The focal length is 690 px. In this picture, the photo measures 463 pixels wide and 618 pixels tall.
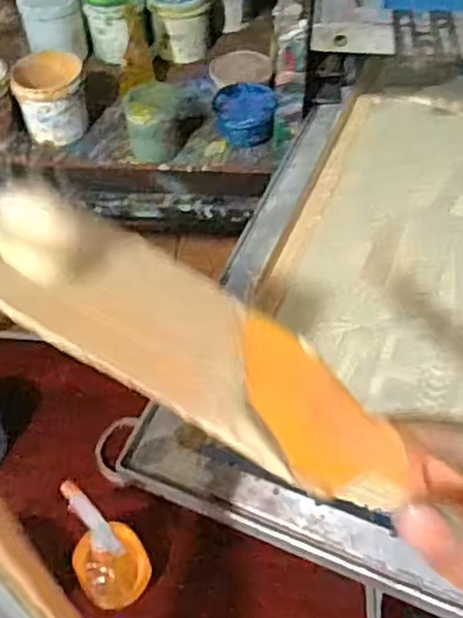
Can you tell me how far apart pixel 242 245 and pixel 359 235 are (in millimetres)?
115

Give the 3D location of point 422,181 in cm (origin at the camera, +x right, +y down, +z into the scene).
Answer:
(19.8, -13.3, 72.1)

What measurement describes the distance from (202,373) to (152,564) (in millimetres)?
731

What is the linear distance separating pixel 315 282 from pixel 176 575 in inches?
16.69

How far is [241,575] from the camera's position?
0.838 m

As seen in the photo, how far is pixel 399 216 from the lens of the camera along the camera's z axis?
0.685 m

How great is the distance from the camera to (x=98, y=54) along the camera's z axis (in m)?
1.366

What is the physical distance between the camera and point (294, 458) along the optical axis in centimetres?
18.8

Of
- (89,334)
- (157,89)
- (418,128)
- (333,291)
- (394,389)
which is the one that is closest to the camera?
(89,334)

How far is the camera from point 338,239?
0.674 m

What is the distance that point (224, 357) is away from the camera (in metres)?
0.191

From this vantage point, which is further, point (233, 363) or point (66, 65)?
point (66, 65)

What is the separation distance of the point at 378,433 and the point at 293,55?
0.542 metres

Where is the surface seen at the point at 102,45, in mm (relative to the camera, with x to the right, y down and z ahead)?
(-257, -527, 1343)

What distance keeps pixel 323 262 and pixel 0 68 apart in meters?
0.794

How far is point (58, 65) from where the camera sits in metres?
1.215

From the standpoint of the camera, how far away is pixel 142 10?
129.4 centimetres

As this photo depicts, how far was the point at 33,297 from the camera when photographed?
0.524 feet

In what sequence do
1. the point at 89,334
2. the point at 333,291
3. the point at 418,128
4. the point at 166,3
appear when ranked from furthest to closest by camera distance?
the point at 166,3, the point at 418,128, the point at 333,291, the point at 89,334

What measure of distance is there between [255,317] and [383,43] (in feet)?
1.487

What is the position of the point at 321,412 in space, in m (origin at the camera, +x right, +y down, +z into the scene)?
(0.026, 0.029, 0.201)

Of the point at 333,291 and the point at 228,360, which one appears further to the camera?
the point at 333,291

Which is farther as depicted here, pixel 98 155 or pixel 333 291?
pixel 98 155
